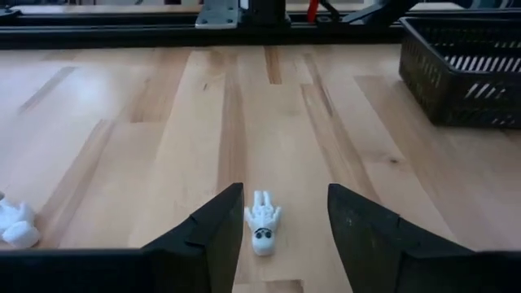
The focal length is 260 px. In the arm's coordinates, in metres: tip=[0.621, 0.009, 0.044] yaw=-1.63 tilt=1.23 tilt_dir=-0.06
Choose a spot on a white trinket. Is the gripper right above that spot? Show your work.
White trinket: at (16, 228)
Going straight down, the gripper lands at: (282, 247)
Error right in the image ≈ -0.133 m
Error up in the image ≈ 0.002 m
Image right, in the arm's axes = (cos(yaw), sin(yaw)) = (cos(-1.63), sin(-1.63)) = (-0.059, -0.998)
Image up, in the arm's axes = (-sin(yaw), cos(yaw)) = (0.998, -0.059)
Move = error right * image right + error up * image up = -0.133 * (-0.059, -0.998) + 0.002 * (0.998, -0.059) = (0.010, 0.133) m
Target = tip + move = (0.621, 0.009) + (0.010, 0.133) = (0.631, 0.142) m
Distance to move = sqrt(0.010^2 + 0.133^2) = 0.133 m
Lined up (within 0.02 m)? 0.133 >= 0.02, so no
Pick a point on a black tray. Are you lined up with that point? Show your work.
Black tray: at (456, 89)
Going straight down, the gripper lands at: (282, 247)
Error right in the image ≈ 0.126 m
Error up in the image ≈ 0.096 m
Image right, in the arm's axes = (cos(yaw), sin(yaw)) = (cos(-1.63), sin(-1.63)) = (-0.059, -0.998)
Image up, in the arm's axes = (-sin(yaw), cos(yaw)) = (0.998, -0.059)
Move = error right * image right + error up * image up = 0.126 * (-0.059, -0.998) + 0.096 * (0.998, -0.059) = (0.088, -0.131) m
Target = tip + move = (0.621, 0.009) + (0.088, -0.131) = (0.709, -0.122) m
Distance to move = sqrt(0.088^2 + (-0.131)^2) = 0.158 m
Lined up (within 0.02 m)? 0.158 >= 0.02, so no
